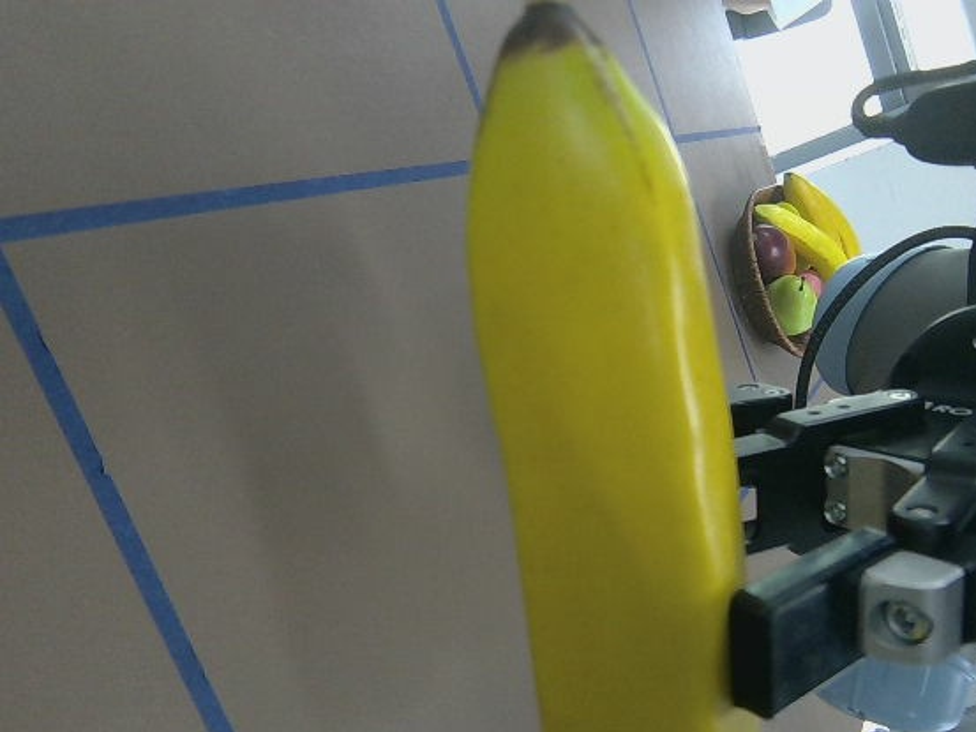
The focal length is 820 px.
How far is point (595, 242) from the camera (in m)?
0.117
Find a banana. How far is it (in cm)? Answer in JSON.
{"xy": [590, 298], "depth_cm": 11.9}
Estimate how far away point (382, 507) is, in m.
0.466
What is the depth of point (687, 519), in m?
0.127
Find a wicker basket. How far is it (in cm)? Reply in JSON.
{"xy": [747, 281], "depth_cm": 102.5}
